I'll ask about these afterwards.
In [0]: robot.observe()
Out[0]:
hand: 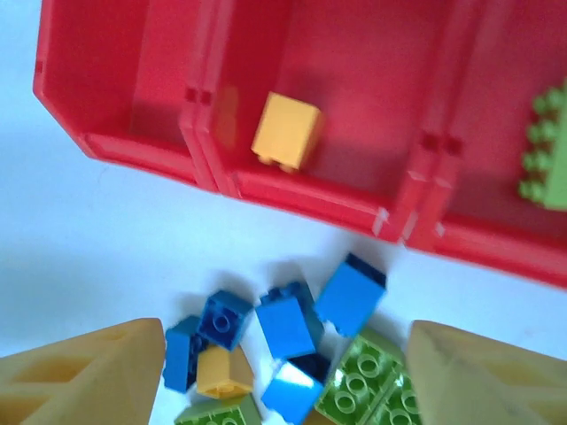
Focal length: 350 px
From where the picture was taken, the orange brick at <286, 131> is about 21.6 centimeters away.
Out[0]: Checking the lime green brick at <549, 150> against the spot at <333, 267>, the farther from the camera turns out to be the spot at <333, 267>.
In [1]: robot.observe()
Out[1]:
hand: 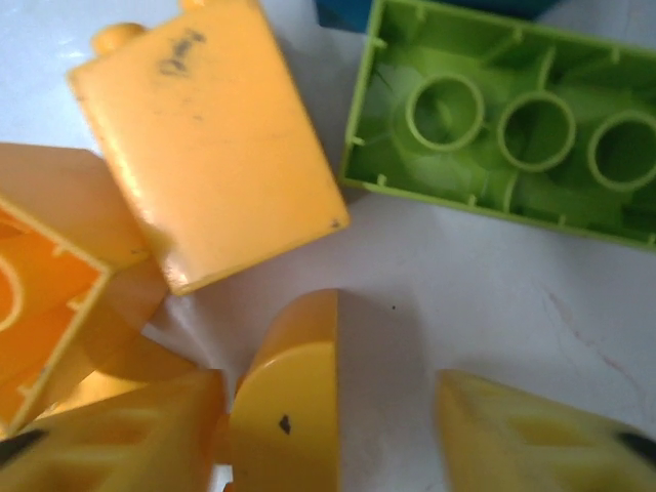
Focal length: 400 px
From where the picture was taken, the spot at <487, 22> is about 6.5 centimeters away.
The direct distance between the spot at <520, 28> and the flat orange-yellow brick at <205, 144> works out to 5.3 centimeters.
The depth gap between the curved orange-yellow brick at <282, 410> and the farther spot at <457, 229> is 2.4 centimeters.
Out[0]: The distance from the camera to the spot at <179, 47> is 26.9 centimeters.
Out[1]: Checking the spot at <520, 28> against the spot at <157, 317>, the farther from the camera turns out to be the spot at <157, 317>.
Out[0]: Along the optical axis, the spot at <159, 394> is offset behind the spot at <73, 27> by 8.4 centimeters.
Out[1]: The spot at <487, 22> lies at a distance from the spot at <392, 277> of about 5.5 centimeters.
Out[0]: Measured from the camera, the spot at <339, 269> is 21.7 centimeters away.
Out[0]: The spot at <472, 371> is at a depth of 6.5 centimeters.
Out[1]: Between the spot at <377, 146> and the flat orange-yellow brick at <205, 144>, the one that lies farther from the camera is the spot at <377, 146>.
